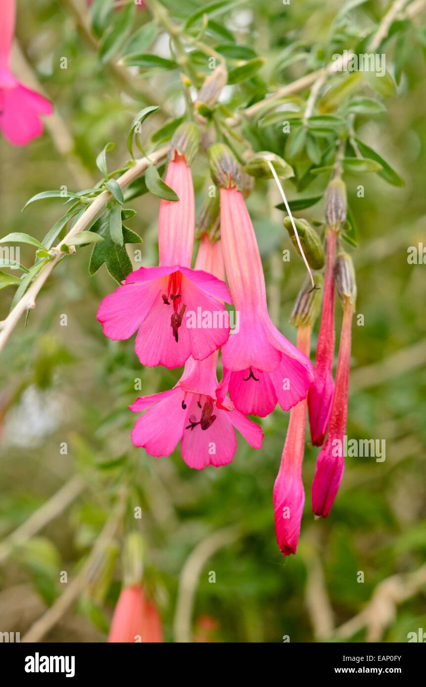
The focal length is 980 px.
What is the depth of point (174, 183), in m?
0.290
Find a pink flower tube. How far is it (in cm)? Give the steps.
Location: (257, 333)
Endpoints: (219, 146), (271, 411)
Span in pixels = √((271 − 219)² + (411 − 146)²) = 270 px
Real span ≈ 7.8 cm
Distance = focal length × real span ÷ span in pixels = 980 × 7.8 ÷ 270 = 28.3 cm
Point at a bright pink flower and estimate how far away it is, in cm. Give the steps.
Location: (194, 407)
Endpoints: (190, 465), (209, 240)
Span in pixels = √((209 − 190)² + (465 − 240)²) = 226 px
Real span ≈ 6.9 cm
Distance = focal length × real span ÷ span in pixels = 980 × 6.9 ÷ 226 = 29.9 cm
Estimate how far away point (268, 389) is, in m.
0.282
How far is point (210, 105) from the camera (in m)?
0.310
